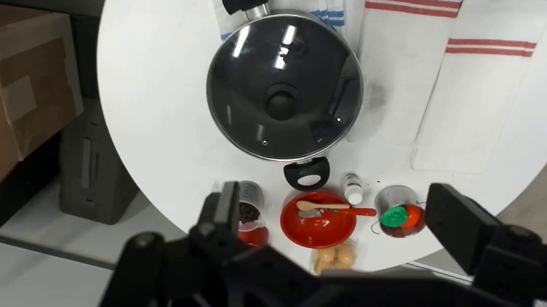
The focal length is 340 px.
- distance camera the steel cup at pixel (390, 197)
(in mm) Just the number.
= 740
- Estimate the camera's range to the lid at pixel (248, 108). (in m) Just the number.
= 0.557
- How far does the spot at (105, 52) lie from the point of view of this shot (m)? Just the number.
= 0.640
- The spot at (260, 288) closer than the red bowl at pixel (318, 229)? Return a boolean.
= true
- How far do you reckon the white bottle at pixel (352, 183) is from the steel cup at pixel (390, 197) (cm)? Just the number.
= 9.4
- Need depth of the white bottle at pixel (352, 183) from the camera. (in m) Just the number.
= 0.720
